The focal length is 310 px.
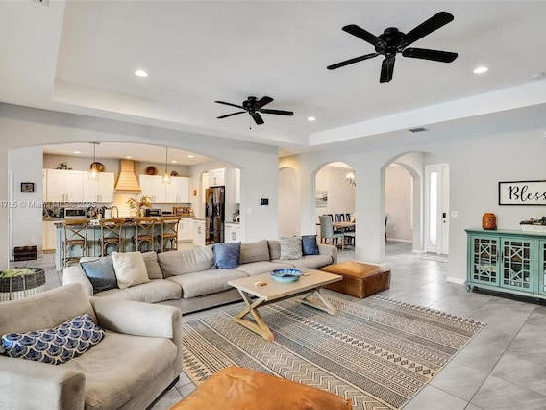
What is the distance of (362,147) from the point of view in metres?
6.60

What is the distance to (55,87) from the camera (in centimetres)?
388

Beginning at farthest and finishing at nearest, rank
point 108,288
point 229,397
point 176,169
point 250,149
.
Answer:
point 176,169 > point 250,149 > point 108,288 > point 229,397

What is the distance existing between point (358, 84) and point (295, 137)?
284 cm

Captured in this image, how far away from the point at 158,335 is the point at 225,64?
107 inches

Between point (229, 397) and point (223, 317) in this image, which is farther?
point (223, 317)

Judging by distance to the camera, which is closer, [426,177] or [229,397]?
[229,397]

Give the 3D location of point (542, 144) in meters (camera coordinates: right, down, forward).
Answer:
(3.96, -0.88, 4.39)

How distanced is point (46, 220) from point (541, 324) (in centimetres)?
1019

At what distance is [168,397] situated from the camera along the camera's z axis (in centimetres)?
225

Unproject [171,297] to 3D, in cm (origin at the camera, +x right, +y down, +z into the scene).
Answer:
(-117, 107, 358)

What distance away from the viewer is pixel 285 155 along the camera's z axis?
331 inches

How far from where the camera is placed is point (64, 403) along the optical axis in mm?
1411

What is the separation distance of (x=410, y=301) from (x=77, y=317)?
3.97 m

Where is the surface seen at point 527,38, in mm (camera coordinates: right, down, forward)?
(2339, -1524, 2753)

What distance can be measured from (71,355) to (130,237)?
15.5ft

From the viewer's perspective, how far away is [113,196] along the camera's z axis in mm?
9592

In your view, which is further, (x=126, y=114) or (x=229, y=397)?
(x=126, y=114)

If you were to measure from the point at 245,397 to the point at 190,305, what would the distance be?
2.34 m

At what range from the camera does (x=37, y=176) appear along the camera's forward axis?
7550 mm

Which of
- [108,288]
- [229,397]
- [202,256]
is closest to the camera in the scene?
[229,397]

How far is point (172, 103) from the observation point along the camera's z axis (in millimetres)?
4773

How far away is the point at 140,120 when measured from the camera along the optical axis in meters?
4.81
